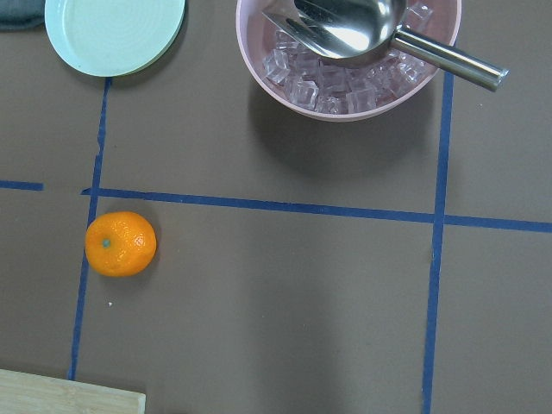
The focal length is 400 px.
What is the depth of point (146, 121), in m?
0.486
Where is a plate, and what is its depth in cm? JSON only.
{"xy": [104, 38], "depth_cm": 50.1}
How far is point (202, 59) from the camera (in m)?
0.480
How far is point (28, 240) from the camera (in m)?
0.500
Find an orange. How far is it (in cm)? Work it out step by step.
Pixel: (119, 241)
Edge pixels: (120, 211), (120, 276)
Span in the image = 276 - 211 = 65 px
Physical span ≈ 7.1 cm
Distance = focal length * physical span / span in the image = 400 * 7.1 / 65 = 43.7 cm
